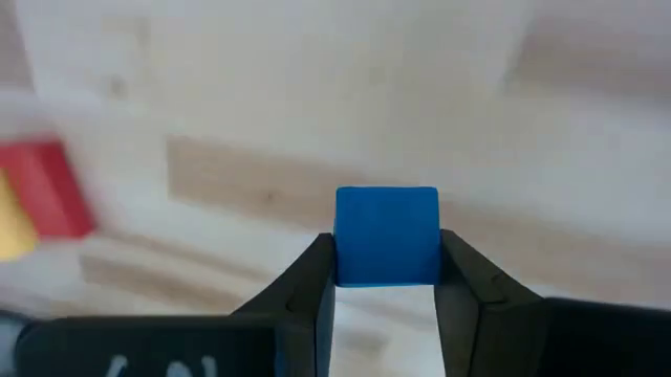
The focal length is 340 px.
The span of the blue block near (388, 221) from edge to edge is 2.8cm.
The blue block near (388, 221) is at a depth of 9.3cm.
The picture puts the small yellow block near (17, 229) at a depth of 19.5cm.
